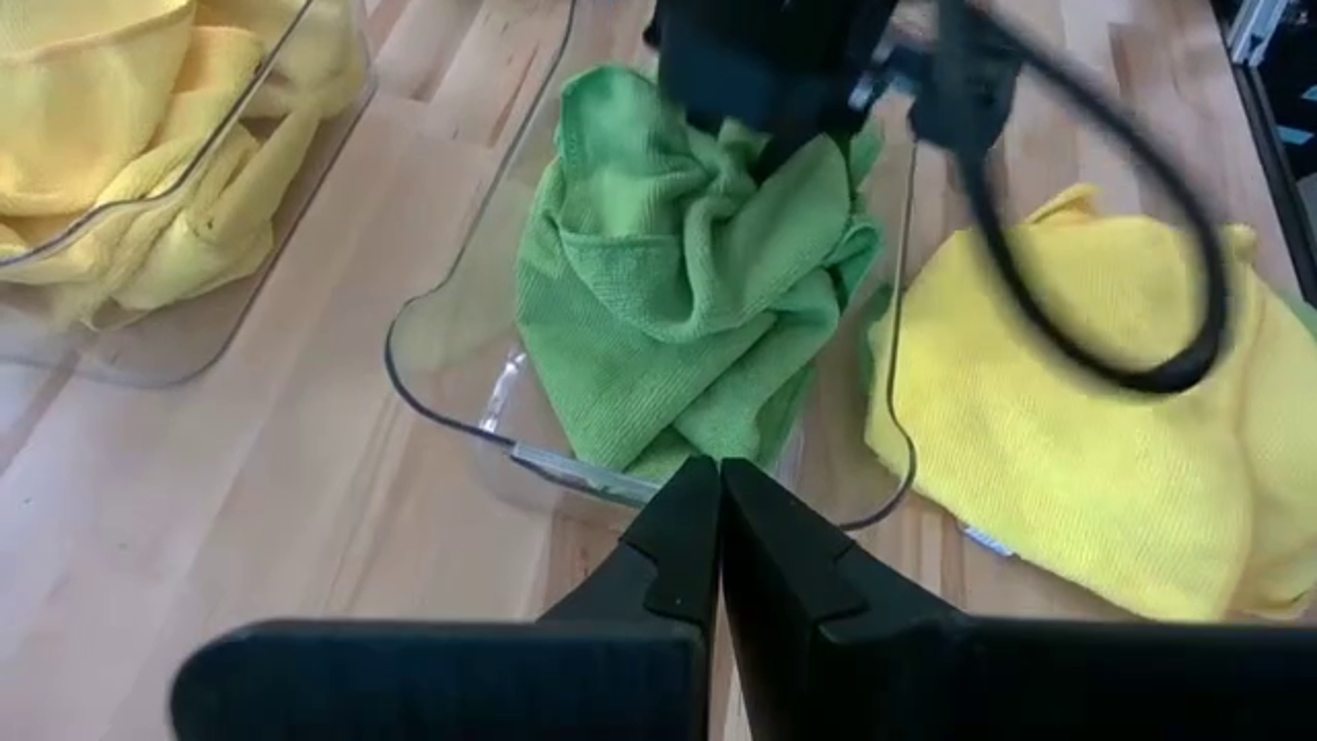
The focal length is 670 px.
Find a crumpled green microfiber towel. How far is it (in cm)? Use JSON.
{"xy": [688, 309], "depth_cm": 26.7}
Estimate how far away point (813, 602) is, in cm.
6.2
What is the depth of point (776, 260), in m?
0.281
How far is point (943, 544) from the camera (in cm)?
30.2
